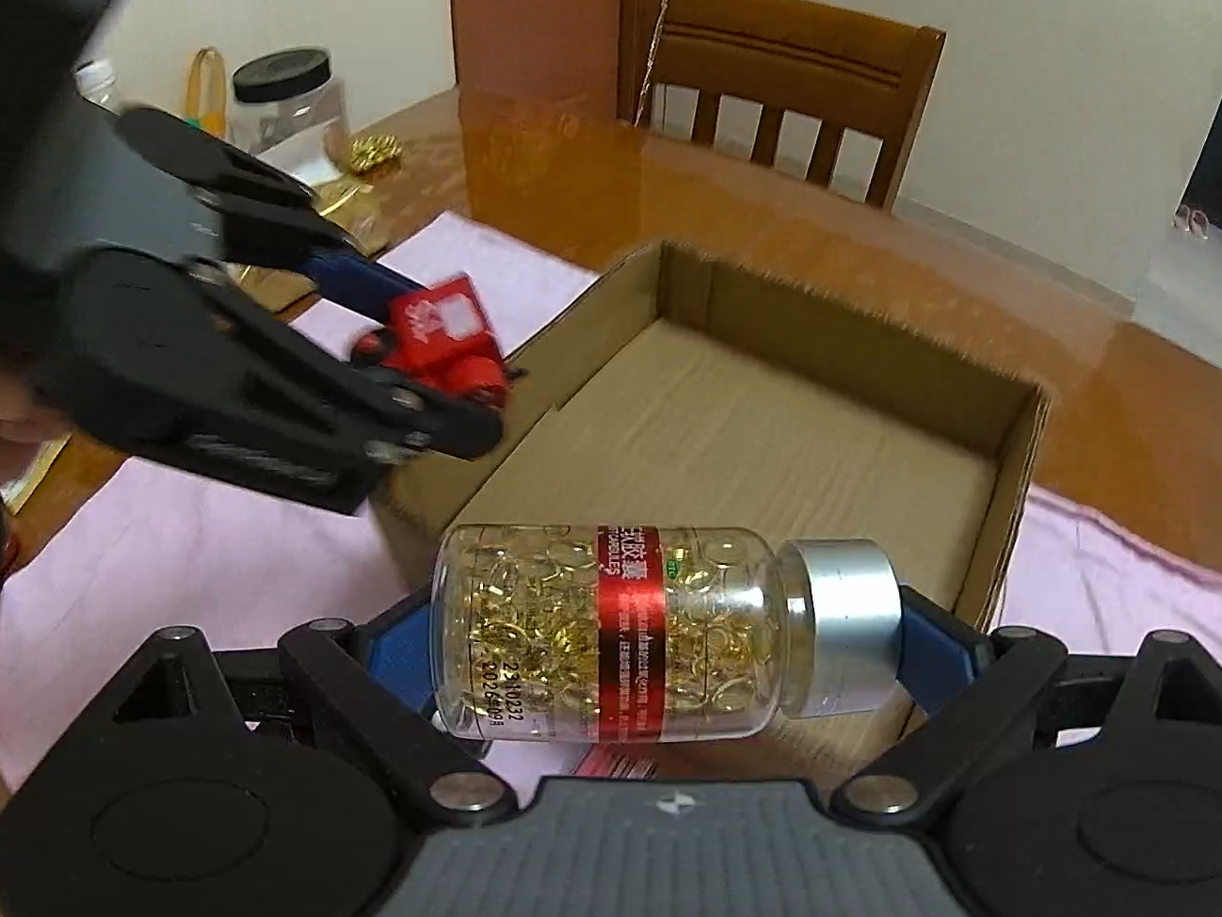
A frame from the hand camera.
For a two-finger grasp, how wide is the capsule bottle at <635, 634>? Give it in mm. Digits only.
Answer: 38
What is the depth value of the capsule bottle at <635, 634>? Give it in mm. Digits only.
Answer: 110
